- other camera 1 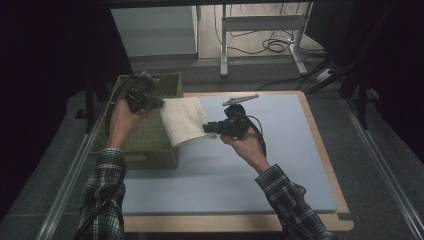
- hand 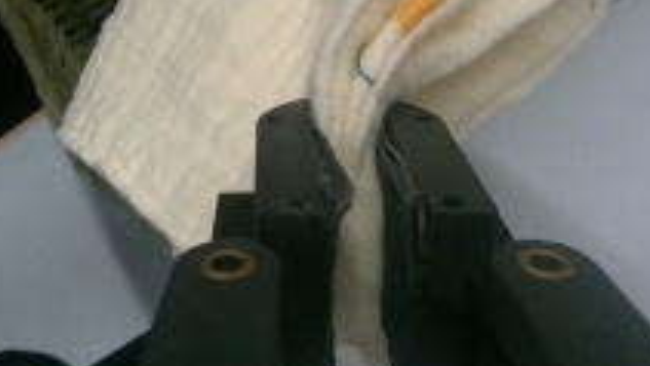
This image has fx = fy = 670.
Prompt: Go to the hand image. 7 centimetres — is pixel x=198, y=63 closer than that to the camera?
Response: No

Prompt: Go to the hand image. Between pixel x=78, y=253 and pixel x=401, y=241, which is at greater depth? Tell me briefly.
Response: I'd go with pixel x=78, y=253.

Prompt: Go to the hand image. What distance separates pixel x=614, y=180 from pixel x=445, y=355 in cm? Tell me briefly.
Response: Around 21.8 centimetres, point to point.

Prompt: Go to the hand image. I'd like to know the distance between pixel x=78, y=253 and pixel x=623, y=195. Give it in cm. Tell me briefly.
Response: Close to 25.8 centimetres.

